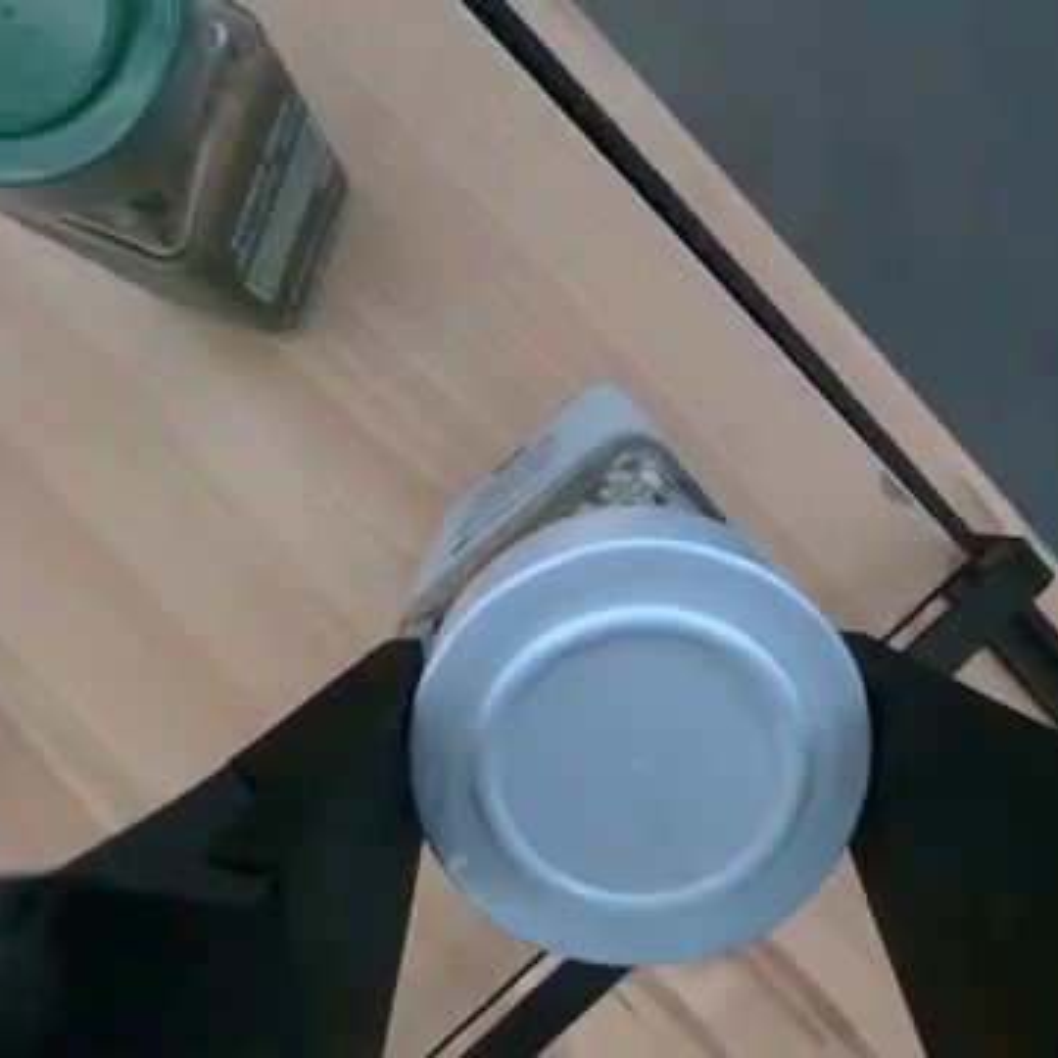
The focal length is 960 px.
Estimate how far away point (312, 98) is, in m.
0.226
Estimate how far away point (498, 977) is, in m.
0.230
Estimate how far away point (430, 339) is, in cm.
22.7
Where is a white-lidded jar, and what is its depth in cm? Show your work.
Position in the image: (633, 745)
Edges: (448, 870), (776, 572)
Apparent span = sqrt((776 - 448)**2 + (870 - 572)**2) = 443 px
Physical span ~ 4.2 cm
Depth = focal length * physical span / apparent span = 960 * 4.2 / 443 = 9.1 cm
